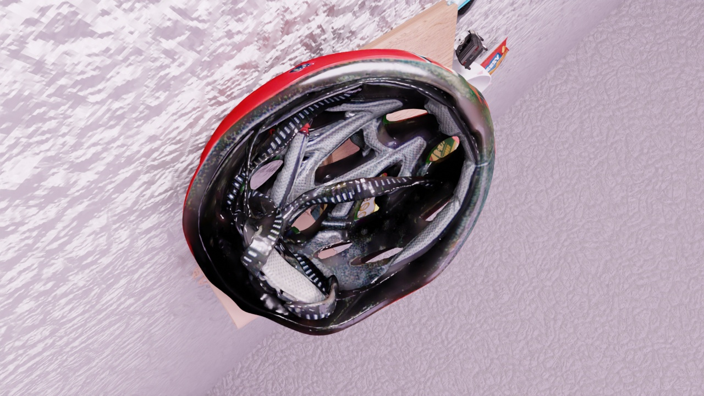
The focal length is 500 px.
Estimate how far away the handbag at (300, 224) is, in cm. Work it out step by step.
Edges: (214, 294), (315, 220)
Physical size ≈ 17.4 cm
Size in pixels = √((315 − 214)² + (294 − 220)²) = 125 px
Distance from the camera = focal length × physical size ÷ size in pixels = 500 × 17.4 ÷ 125 = 69.6 cm
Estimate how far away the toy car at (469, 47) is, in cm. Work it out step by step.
Edges: (480, 36), (458, 61)
Physical size ≈ 4.9 cm
Size in pixels = √((480 − 458)² + (61 − 36)²) = 33 px
Distance from the camera = focal length × physical size ÷ size in pixels = 500 × 4.9 ÷ 33 = 74.2 cm
